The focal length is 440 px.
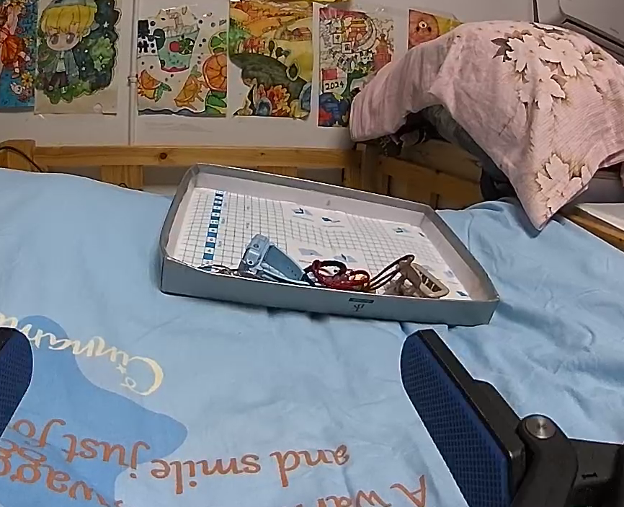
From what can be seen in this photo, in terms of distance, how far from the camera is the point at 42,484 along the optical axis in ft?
0.529

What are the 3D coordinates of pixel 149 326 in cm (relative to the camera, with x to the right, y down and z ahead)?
(-12.8, 6.0, 33.6)

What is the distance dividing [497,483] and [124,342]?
0.297m

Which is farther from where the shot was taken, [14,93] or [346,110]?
[346,110]

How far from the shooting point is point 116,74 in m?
1.086

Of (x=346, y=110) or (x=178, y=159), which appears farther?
(x=346, y=110)

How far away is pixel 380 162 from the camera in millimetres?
1277

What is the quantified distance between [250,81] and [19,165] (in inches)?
27.89

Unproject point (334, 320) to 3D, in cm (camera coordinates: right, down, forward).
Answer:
(2.2, 6.2, 41.1)

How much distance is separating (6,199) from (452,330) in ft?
1.530

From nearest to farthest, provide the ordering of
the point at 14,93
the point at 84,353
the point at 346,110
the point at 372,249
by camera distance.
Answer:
the point at 84,353, the point at 372,249, the point at 14,93, the point at 346,110

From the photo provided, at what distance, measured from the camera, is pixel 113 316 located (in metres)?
0.324

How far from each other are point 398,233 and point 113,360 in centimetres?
42.3

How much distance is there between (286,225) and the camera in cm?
53.7

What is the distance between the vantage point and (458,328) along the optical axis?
430 mm

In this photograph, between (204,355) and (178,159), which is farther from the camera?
(178,159)

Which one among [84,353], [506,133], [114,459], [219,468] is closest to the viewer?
[114,459]

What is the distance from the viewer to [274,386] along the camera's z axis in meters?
0.317

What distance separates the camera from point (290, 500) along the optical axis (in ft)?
0.723

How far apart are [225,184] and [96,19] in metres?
0.845

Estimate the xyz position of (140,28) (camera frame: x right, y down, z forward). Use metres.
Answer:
(-0.462, -0.632, 1.062)

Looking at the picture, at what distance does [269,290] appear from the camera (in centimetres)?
39.2

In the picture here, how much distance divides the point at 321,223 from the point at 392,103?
61.9cm
